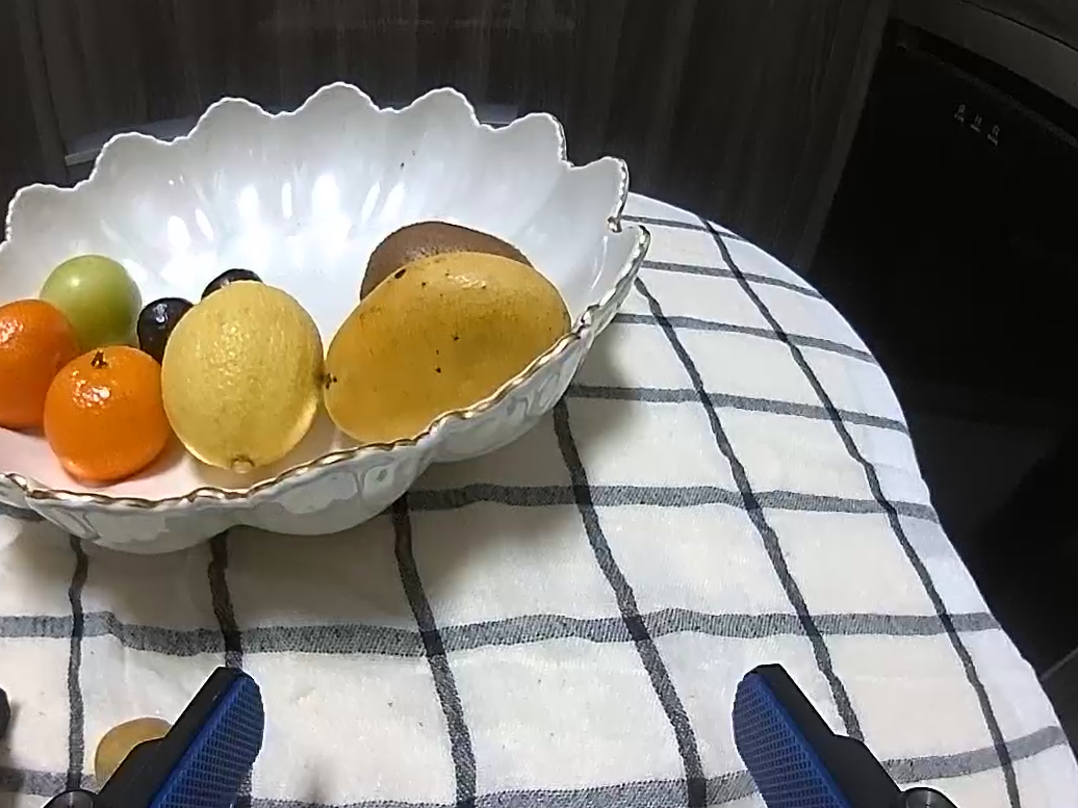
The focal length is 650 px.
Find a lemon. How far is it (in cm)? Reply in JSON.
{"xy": [247, 356], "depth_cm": 17.4}
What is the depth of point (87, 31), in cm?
49.1
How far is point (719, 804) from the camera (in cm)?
14.9
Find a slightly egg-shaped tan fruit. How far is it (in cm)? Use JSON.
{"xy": [448, 328], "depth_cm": 17.1}
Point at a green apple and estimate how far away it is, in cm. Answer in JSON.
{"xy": [97, 294], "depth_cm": 20.8}
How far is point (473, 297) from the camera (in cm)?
16.9
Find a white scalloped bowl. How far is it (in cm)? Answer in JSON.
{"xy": [292, 196], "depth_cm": 30.6}
